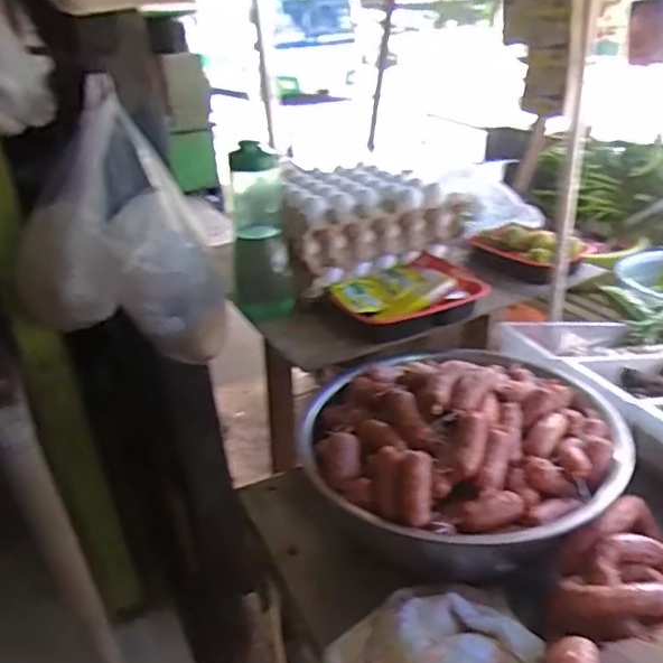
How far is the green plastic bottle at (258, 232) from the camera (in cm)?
93.4
